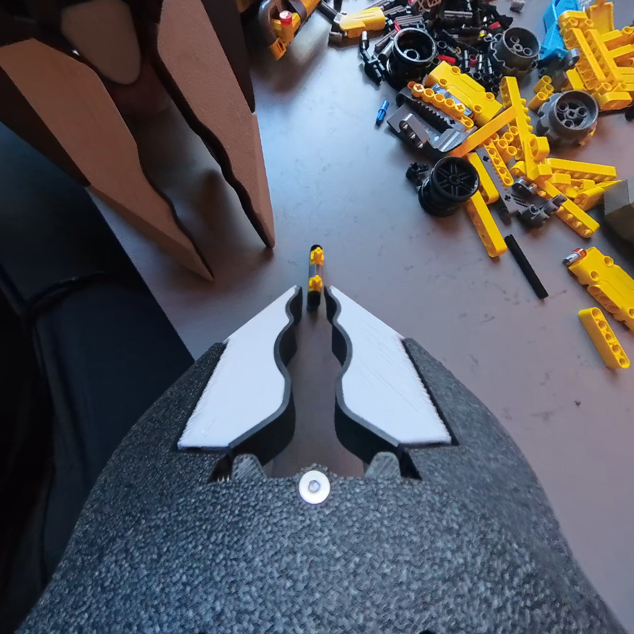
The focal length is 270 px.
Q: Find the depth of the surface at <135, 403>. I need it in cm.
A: 21.5
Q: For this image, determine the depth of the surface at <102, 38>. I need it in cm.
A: 10.4
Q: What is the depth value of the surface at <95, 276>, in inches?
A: 9.6
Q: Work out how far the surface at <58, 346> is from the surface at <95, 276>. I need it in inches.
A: 2.6
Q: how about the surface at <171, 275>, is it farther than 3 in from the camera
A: yes
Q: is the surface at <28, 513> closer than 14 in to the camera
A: yes
